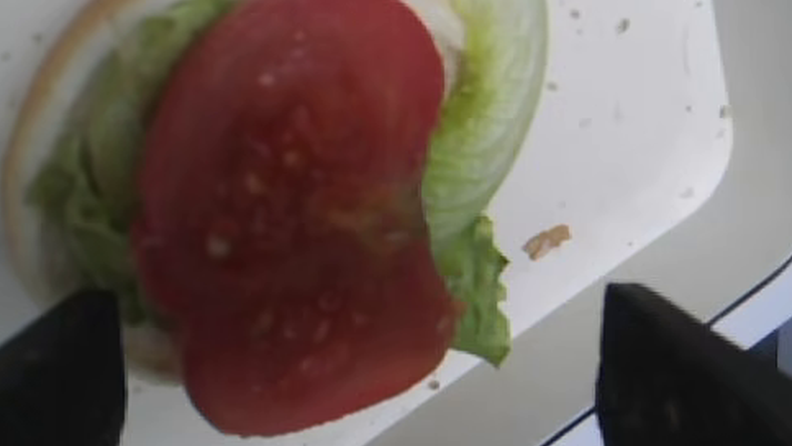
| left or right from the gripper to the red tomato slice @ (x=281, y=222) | Left. |
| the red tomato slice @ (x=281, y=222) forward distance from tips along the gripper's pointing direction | 18 millimetres. |
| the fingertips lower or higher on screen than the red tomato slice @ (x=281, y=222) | Lower. |
